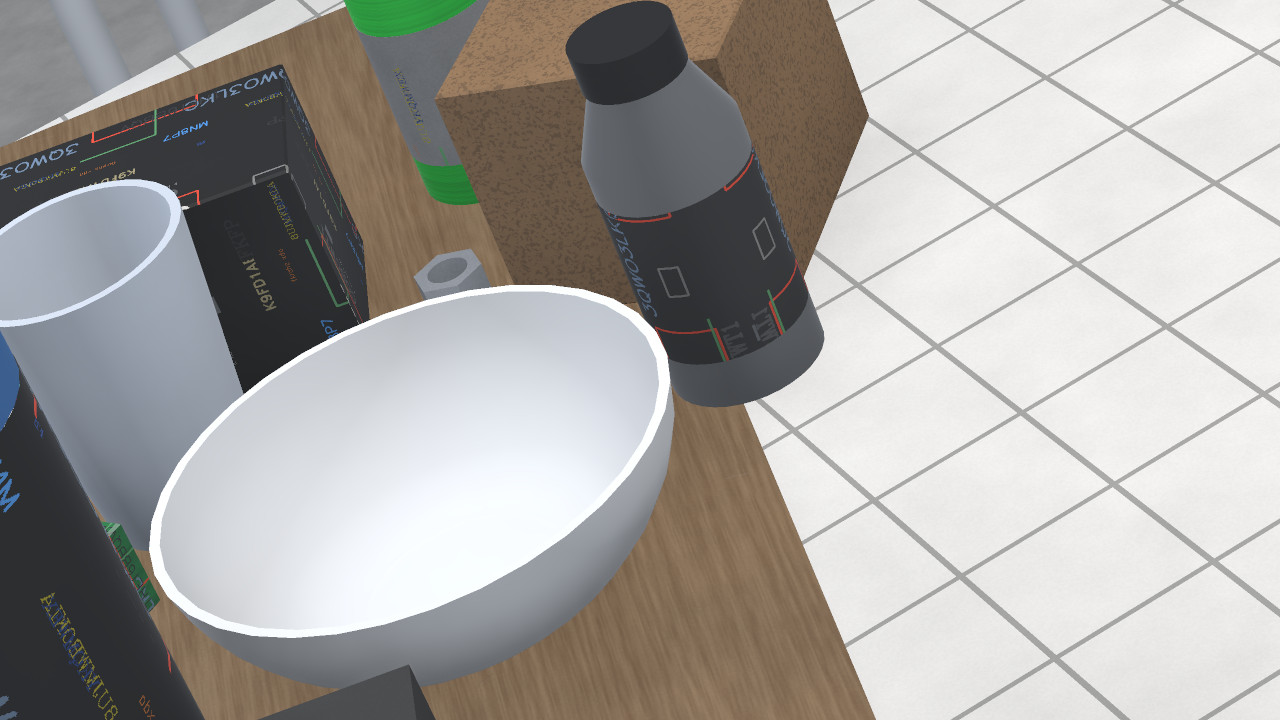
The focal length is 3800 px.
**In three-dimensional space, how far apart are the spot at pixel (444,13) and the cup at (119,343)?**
17.2 cm.

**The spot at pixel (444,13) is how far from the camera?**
114.7 cm.

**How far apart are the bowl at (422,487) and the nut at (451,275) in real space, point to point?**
11.5 cm.

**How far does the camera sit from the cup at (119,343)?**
103.4 cm.

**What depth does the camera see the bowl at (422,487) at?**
104.5 cm.

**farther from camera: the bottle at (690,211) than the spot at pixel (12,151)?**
No.

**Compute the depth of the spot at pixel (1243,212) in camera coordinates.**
103.7 cm.

